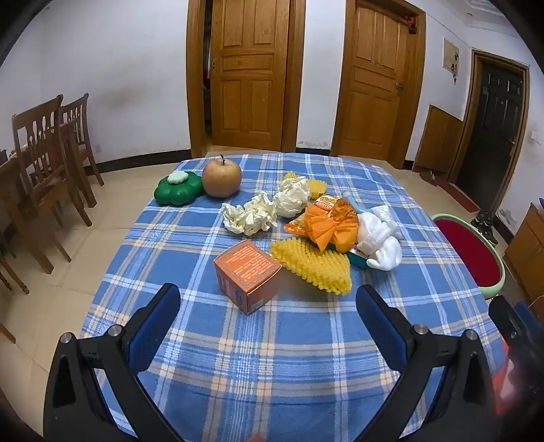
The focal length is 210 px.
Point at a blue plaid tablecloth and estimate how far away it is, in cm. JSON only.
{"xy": [272, 357], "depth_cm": 15.6}
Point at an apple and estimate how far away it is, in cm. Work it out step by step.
Pixel: (222, 178)
Edge pixels: (202, 172), (241, 182)
Size in pixels = sqrt((241 - 202)^2 + (182 - 172)^2) = 40 px
Physical size ≈ 6.5 cm
Depth = focal length * physical size / size in pixels = 210 * 6.5 / 40 = 34.1 cm
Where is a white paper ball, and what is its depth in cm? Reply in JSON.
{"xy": [291, 199], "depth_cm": 28.6}
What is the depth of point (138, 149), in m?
1.677
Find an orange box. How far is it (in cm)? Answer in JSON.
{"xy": [247, 275], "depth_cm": 17.4}
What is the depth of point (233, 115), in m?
1.937
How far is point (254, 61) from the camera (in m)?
1.536
